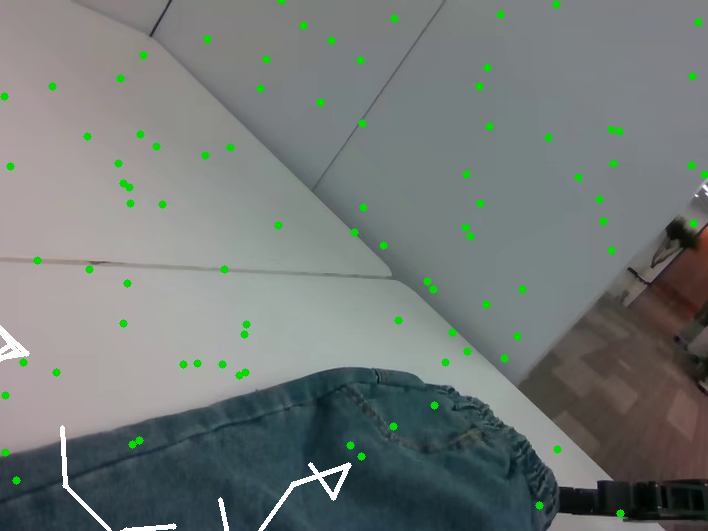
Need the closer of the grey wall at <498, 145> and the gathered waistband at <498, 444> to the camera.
The gathered waistband
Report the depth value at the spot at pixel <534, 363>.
82.2 centimetres
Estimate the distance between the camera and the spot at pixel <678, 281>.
692.0 centimetres
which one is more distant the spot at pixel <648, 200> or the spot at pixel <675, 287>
The spot at pixel <675, 287>
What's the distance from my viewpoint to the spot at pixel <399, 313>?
75.9 centimetres
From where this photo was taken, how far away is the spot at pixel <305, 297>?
62.9 centimetres
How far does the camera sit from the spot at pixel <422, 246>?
89.0 centimetres
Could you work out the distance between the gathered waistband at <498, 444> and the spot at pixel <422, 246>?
46.6 centimetres
